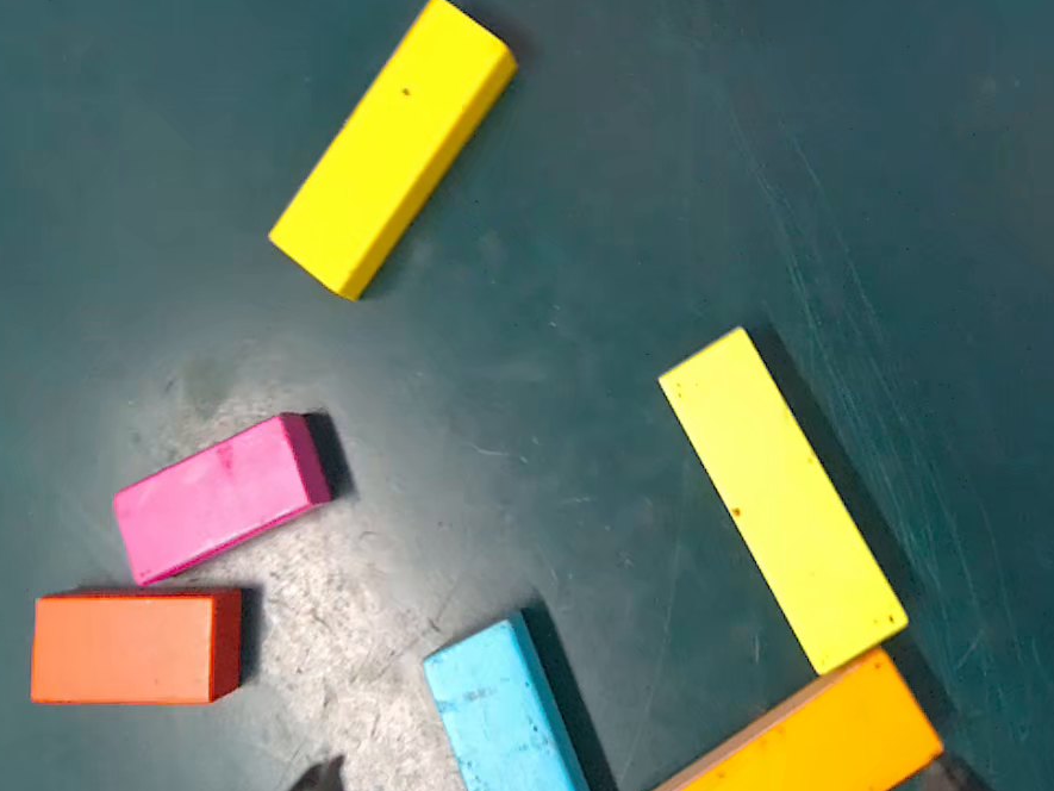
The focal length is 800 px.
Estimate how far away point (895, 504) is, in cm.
23.8
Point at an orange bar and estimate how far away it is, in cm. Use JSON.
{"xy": [150, 648], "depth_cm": 24.8}
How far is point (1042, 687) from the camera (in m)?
0.23
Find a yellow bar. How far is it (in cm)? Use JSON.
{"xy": [443, 76], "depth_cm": 25.7}
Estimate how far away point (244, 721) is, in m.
0.26
